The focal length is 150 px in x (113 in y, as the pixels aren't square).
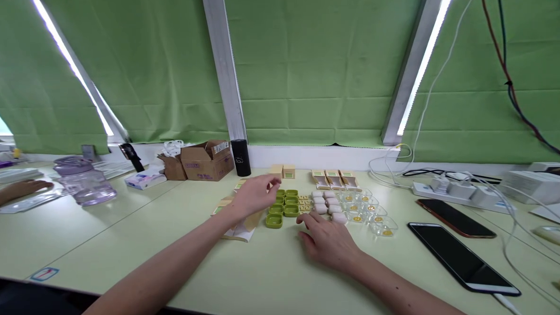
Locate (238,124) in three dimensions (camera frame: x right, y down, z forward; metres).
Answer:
(-0.214, -0.228, 0.768)

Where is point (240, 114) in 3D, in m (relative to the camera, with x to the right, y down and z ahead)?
(-0.198, -0.284, 0.745)

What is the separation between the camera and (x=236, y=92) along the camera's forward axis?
68.7 cm

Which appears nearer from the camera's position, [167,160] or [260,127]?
[167,160]

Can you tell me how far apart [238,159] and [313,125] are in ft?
1.418

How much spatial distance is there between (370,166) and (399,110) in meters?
0.351

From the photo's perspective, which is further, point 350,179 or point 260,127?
point 260,127

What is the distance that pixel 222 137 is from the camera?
0.807 m

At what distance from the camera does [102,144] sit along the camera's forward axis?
2.961 ft

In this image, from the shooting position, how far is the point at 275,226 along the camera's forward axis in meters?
0.413

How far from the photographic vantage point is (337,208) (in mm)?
445

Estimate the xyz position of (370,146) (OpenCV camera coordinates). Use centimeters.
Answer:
(44.5, -7.3, 74.2)

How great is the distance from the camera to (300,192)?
0.563m

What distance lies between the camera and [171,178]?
703mm

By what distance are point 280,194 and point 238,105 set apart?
57.6cm

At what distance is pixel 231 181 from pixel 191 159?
20.5 centimetres

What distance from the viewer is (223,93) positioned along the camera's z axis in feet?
2.273

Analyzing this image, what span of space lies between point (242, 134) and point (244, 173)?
27.4 centimetres

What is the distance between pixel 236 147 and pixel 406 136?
748mm

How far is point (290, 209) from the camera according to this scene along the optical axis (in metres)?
0.470

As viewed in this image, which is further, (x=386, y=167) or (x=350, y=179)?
(x=386, y=167)
